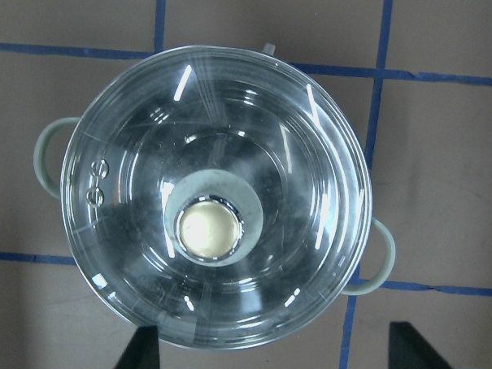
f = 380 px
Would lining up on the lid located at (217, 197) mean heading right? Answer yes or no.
No.
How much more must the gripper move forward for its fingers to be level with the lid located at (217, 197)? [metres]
0.085 m.
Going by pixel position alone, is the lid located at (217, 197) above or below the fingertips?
Above.
